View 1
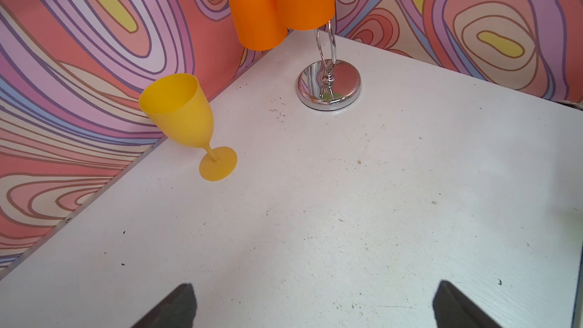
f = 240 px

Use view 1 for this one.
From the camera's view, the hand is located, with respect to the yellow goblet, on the right.
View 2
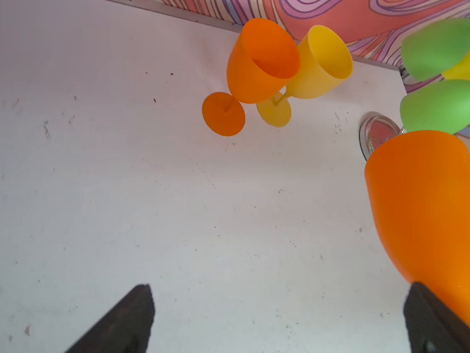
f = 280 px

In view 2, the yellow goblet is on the right.
